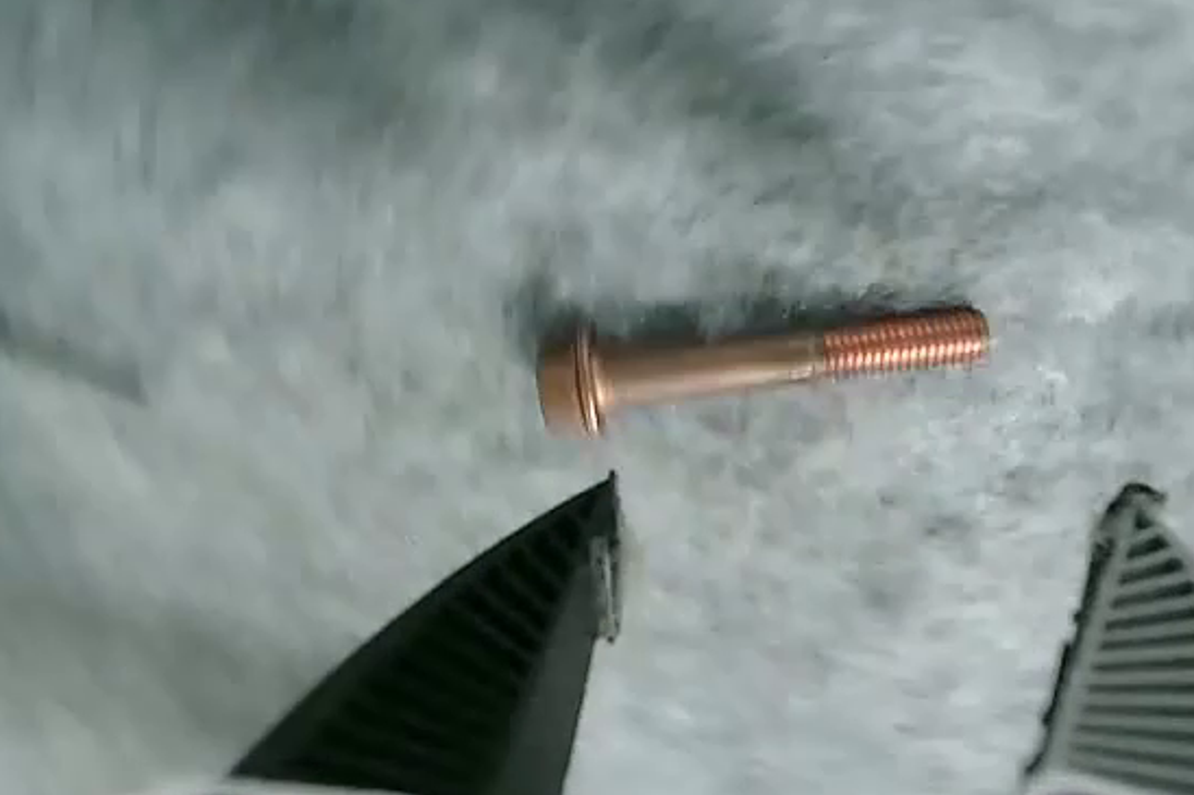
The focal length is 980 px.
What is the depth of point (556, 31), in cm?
14.9
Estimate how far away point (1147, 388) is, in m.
0.167
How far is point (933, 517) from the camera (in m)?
0.181
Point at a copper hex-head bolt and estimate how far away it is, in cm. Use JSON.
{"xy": [589, 380], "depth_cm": 16.4}
